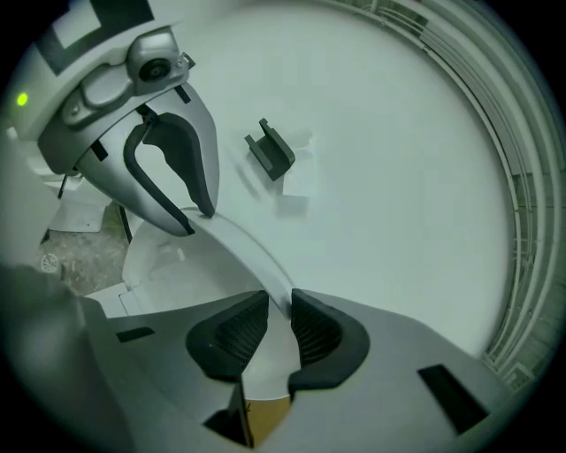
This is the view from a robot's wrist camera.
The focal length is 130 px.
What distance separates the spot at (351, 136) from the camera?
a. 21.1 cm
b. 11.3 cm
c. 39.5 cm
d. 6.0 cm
c.

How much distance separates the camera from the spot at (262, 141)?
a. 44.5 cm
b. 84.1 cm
a.

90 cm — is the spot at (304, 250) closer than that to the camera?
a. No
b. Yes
b.

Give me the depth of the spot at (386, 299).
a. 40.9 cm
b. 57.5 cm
a.

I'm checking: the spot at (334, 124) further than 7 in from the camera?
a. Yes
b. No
a.

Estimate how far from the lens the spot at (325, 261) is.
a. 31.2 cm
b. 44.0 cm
b.

